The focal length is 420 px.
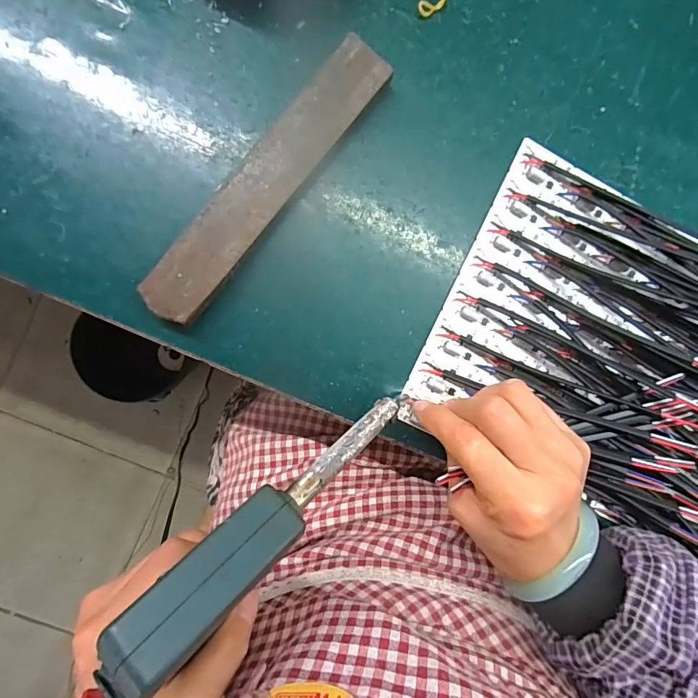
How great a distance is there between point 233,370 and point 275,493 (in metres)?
0.102

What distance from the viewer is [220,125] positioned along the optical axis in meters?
0.256

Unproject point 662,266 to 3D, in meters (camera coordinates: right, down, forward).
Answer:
(0.213, -0.056, 0.284)

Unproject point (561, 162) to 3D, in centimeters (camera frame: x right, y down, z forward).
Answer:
(14.2, -12.5, 28.0)

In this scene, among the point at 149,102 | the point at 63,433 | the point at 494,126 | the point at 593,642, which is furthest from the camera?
the point at 63,433

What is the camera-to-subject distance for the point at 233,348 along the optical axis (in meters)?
0.262

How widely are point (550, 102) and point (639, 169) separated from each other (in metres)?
0.078

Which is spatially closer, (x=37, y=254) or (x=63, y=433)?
(x=37, y=254)

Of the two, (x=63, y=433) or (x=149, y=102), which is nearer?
(x=149, y=102)

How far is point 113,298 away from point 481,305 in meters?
0.231

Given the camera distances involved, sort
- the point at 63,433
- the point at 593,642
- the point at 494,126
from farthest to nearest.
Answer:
1. the point at 63,433
2. the point at 494,126
3. the point at 593,642

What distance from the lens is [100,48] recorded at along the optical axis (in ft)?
0.820

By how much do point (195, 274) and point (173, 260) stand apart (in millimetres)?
15

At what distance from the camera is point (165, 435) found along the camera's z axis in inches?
37.95

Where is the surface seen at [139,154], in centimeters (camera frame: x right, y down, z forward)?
(-12.6, -11.6, 25.1)

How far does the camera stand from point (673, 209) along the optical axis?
292 mm

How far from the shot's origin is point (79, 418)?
93.3cm

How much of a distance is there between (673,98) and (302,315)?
0.300 m

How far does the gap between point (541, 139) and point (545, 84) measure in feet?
0.123

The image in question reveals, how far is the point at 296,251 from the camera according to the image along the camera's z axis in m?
0.263

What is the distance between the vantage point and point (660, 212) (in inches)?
11.44

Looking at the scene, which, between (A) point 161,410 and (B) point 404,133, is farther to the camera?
(A) point 161,410

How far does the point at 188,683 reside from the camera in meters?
0.191
